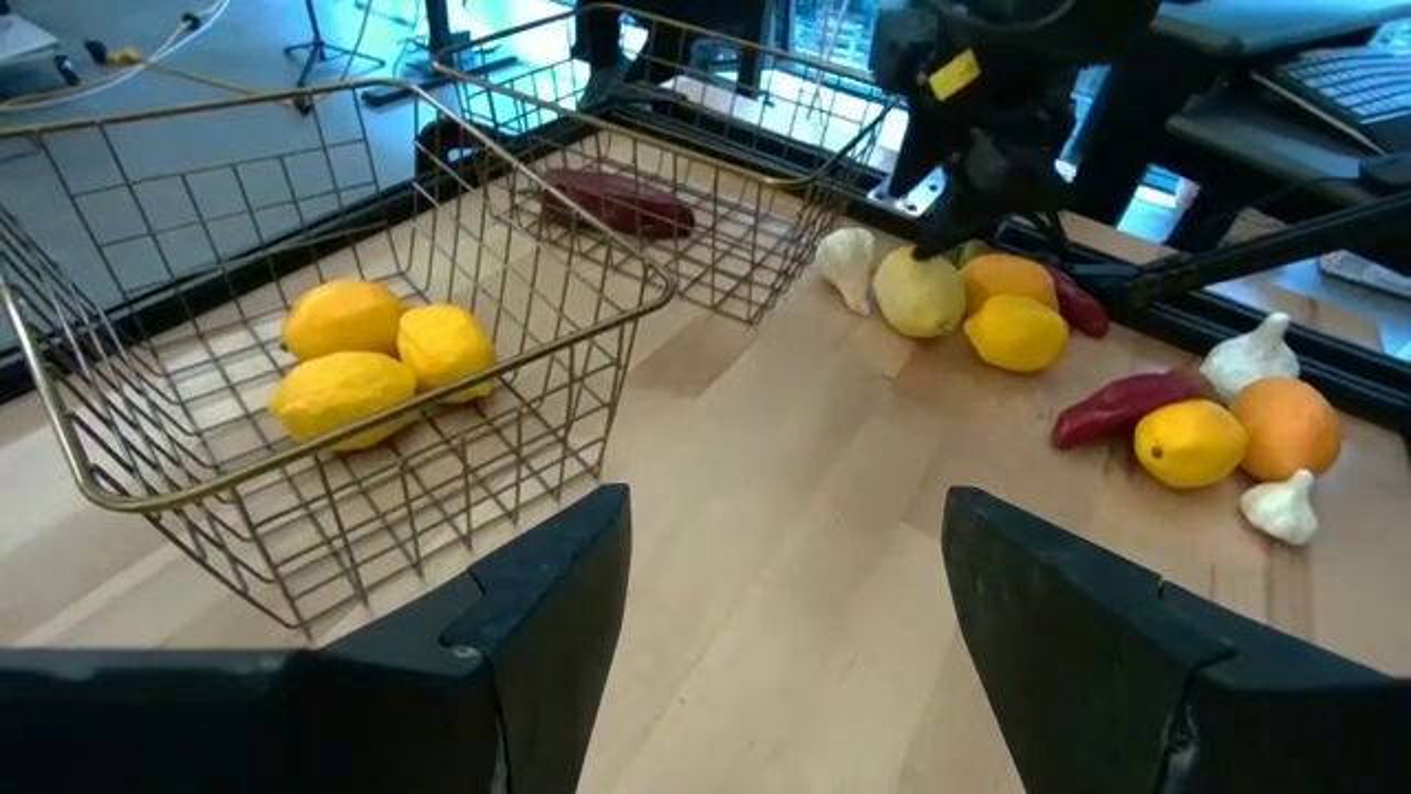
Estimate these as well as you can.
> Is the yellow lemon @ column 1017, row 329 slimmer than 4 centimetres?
No
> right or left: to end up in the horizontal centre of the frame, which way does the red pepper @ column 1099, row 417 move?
left
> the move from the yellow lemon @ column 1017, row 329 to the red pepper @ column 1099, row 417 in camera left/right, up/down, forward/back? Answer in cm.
right 3.6; down 5.9; back 3.6
